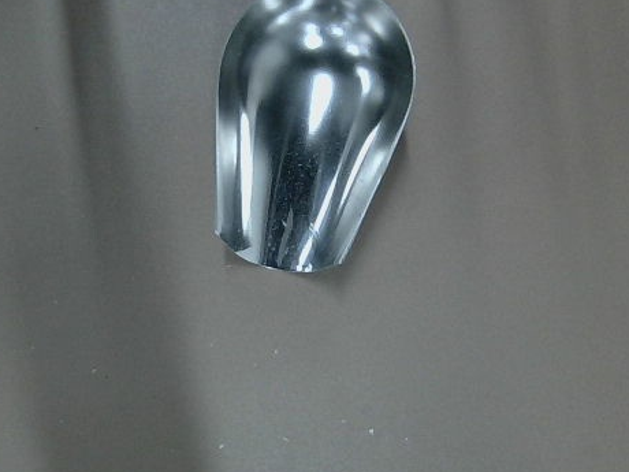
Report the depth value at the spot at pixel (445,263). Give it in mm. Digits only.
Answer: 355
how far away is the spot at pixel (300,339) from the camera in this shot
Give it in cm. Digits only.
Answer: 35
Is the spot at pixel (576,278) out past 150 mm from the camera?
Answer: yes
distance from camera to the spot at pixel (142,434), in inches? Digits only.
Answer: 13
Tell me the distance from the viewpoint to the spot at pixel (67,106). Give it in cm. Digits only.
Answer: 34
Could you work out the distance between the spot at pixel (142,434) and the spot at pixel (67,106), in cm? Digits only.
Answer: 19
